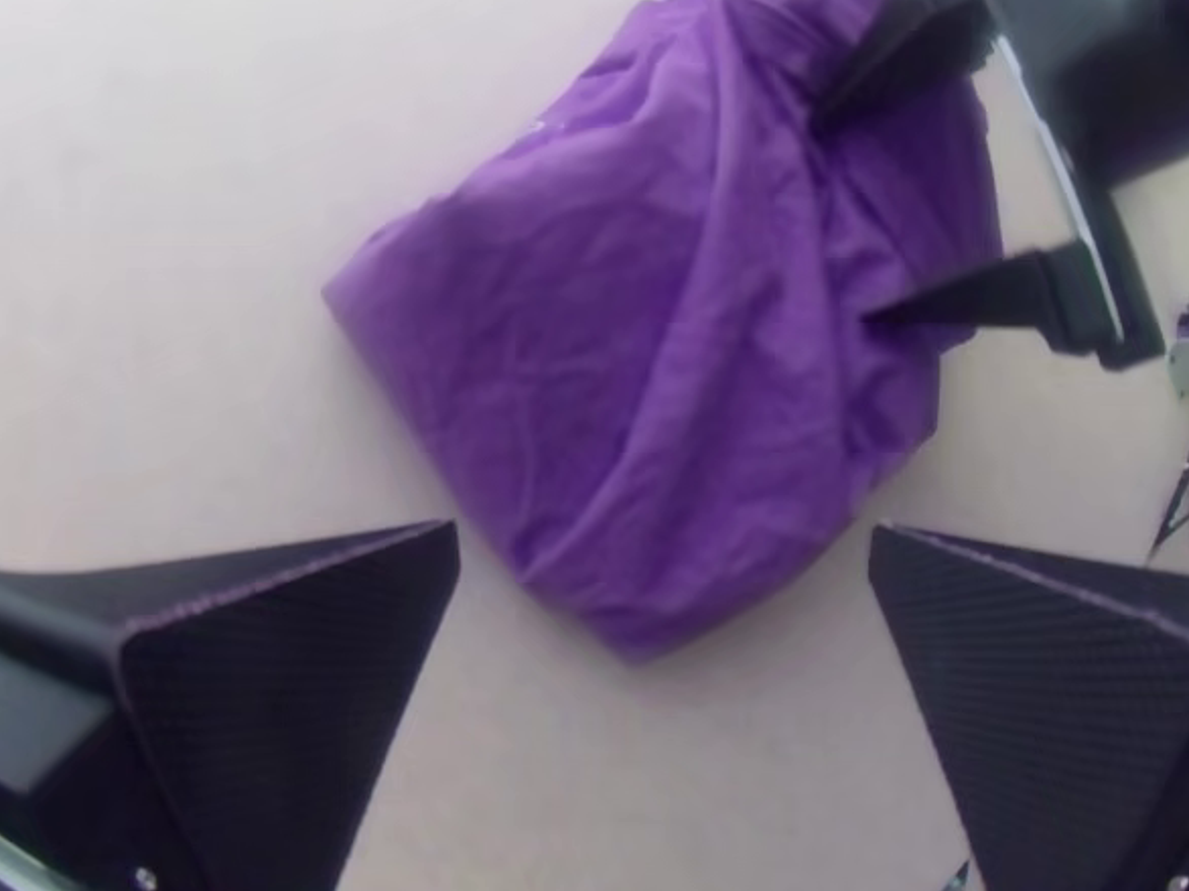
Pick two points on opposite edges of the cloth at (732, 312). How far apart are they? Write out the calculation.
Real size ≈ 18.4 cm
Edges: (554, 106), (879, 482)
Size in pixels = √((879 − 554)² + (482 − 106)²) = 497 px
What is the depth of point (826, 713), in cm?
30.9
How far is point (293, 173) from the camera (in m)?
0.224
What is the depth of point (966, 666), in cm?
7.8
